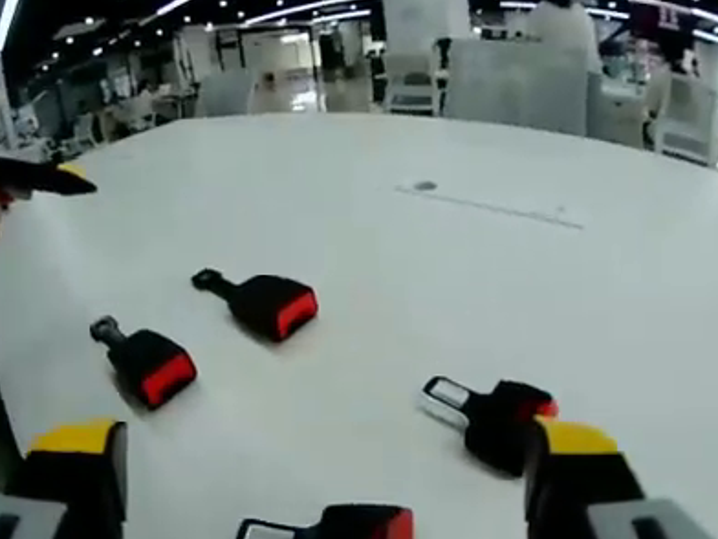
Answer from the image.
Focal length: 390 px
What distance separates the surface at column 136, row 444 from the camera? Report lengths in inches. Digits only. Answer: 8.3
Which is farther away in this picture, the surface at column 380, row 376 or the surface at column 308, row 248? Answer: surface at column 308, row 248
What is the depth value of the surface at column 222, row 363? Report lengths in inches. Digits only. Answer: 11.1
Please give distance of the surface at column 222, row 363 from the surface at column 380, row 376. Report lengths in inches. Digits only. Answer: 4.8
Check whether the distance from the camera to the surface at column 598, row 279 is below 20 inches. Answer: yep
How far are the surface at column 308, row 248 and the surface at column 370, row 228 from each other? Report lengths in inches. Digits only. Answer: 3.3
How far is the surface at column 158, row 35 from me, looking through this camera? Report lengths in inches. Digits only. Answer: 201.9
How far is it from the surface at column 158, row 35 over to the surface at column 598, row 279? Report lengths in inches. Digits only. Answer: 284.2
